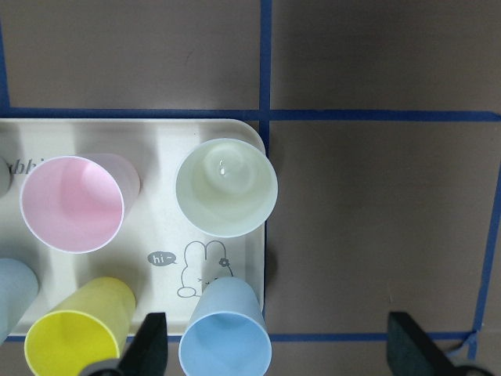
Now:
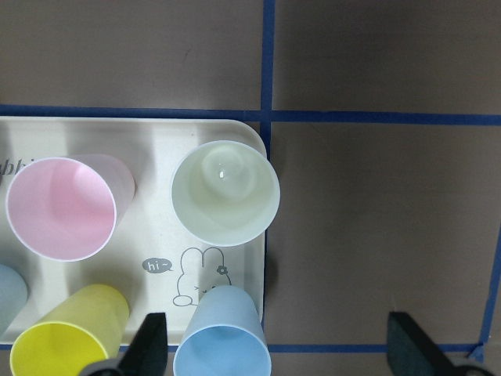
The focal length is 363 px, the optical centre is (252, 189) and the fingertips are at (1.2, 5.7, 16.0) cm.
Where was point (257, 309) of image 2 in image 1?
[258, 299]
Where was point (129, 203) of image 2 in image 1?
[135, 199]
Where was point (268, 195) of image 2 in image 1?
[267, 190]
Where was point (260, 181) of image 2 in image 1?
[259, 177]
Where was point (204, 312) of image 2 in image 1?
[207, 302]
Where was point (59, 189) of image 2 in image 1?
[69, 186]
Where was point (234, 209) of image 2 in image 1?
[235, 204]
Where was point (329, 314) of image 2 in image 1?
[328, 304]
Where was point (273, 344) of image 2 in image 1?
[274, 333]
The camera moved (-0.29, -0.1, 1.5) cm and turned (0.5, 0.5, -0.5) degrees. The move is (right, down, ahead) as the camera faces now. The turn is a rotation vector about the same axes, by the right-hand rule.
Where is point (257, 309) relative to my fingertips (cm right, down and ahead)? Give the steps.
Same point in image 1: (258, 299)
Lens distortion: small
Without the rotation = (258, 299) rotated by (-0.5, -0.5, 0.5) degrees = (254, 302)
Disparity in y = 302 - 309 = -7 px, too small to triangulate
Estimated depth ≈ 36.1 cm
Right of the camera = (x - centre x) · depth / focal length = (257 - 252) · 36.1 / 363 = 0.5 cm
Down from the camera = (y - centre y) · depth / focal length = (309 - 189) · 36.1 / 363 = 11.9 cm
Offset = (right, down, depth) - fingertips = (0.5, 11.9, 36.1) - (1.2, 5.7, 16.0) = (-0.7, 6.2, 20.1) cm
Between the fingers? no
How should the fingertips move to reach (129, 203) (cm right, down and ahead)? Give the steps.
Same point in image 1: (135, 199)
Lens distortion: small
Without the rotation = (135, 199) rotated by (-0.5, -0.5, 0.5) degrees = (131, 201)
Disparity in x = 131 - 129 = 2 px, too small to triangulate
Estimated depth ≈ 31.9 cm
Right of the camera = (x - centre x) · depth / focal length = (129 - 252) · 31.9 / 363 = -10.8 cm
Down from the camera = (y - centre y) · depth / focal length = (203 - 189) · 31.9 / 363 = 1.2 cm
Offset = (right, down, depth) - fingertips = (-10.8, 1.2, 31.9) - (1.2, 5.7, 16.0) = (-12.0, -4.5, 15.9) cm
Between the fingers? no
